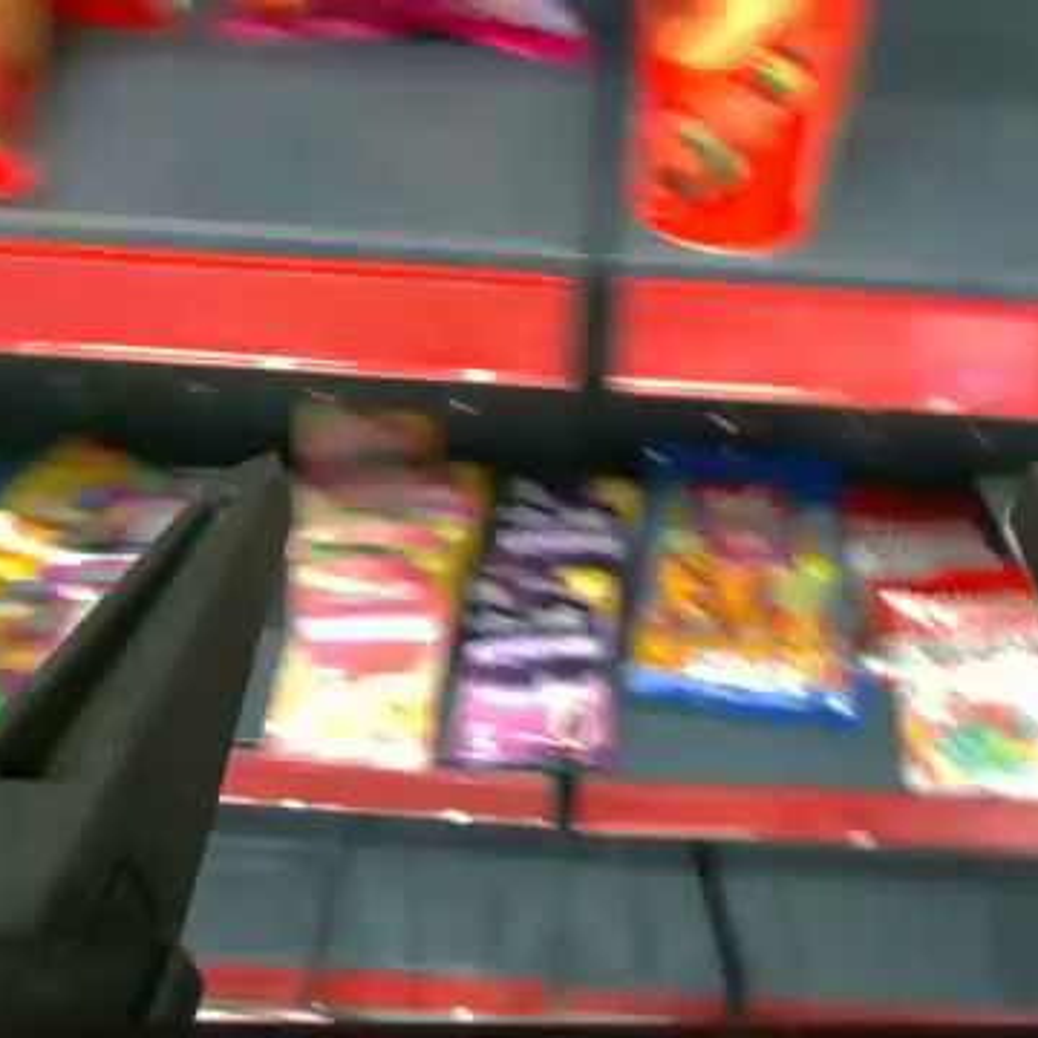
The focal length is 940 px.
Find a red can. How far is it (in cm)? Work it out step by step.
Location: (739, 116)
Opposite edges: (634, 120), (838, 129)
Size in pixels = sqrt((838 - 634)^2 + (129 - 120)^2) = 204 px
True size: about 6.9 cm
Depth = focal length * true size / size in pixels = 940 * 6.9 / 204 = 31.8 cm
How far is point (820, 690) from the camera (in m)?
0.66
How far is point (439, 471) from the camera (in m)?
0.77
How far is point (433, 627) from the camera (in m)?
0.67
